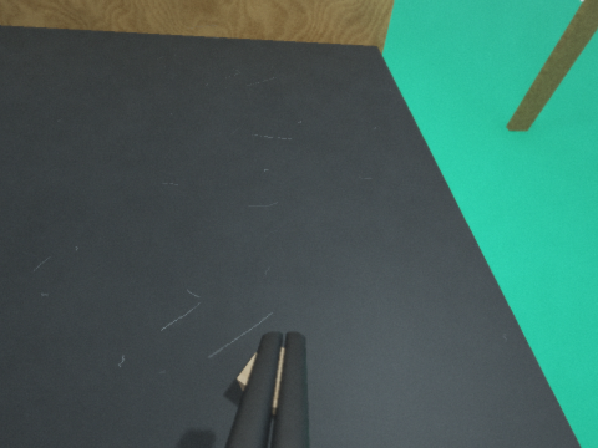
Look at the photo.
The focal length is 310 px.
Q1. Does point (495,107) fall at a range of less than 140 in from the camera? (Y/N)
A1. Y.

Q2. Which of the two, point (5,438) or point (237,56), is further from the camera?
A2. Point (237,56).

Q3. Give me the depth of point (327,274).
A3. Approx. 9.0 in.

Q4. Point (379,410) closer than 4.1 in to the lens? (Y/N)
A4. N.

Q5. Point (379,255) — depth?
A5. Approx. 9.4 in.

